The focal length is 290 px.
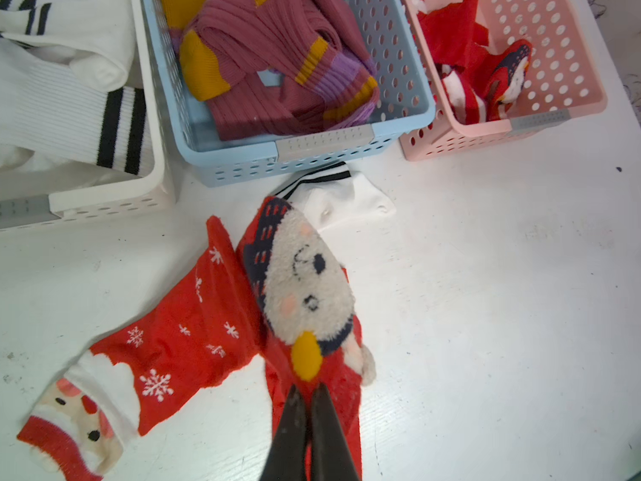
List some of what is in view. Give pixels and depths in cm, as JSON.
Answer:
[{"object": "pink basket", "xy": [481, 127], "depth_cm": 25.8}]

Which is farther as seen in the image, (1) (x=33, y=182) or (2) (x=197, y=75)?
(2) (x=197, y=75)

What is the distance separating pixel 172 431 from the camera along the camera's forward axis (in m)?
0.23

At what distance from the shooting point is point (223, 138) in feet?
0.87

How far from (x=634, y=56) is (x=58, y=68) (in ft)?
2.65

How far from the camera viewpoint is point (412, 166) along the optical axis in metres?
0.33

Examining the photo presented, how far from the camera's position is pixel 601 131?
43.3 centimetres

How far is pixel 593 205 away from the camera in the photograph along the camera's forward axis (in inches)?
15.84

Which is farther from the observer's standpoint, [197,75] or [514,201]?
[514,201]

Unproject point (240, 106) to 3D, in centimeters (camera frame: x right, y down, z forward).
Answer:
(-7.6, -11.8, 26.3)

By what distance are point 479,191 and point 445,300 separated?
134 millimetres

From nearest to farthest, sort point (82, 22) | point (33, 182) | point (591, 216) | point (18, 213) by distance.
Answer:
point (18, 213), point (33, 182), point (82, 22), point (591, 216)

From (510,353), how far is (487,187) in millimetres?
181

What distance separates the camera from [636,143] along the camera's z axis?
0.45 metres

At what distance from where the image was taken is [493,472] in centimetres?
30.0

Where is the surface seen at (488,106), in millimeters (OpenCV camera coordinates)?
(199, -150, 346)

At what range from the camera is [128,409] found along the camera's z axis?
22.4 centimetres

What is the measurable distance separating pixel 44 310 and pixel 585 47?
1.878ft
